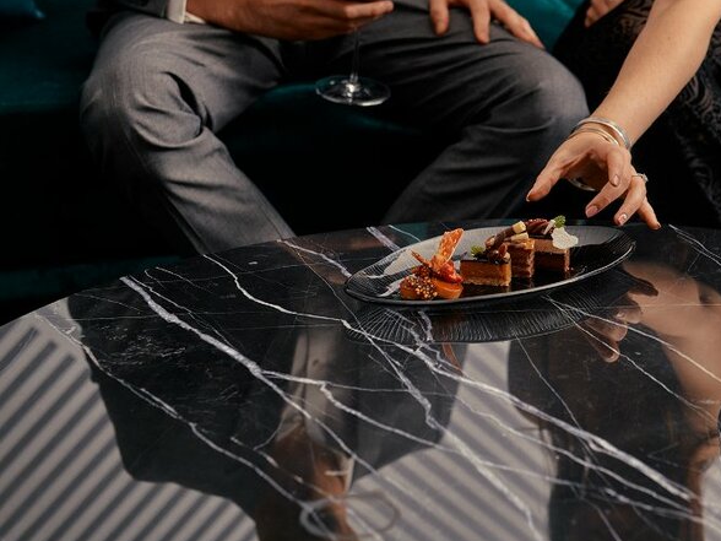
The crisp red garnish at pixel (442, 265) and the plated dessert at pixel (491, 260) are 0.04 meters apart.
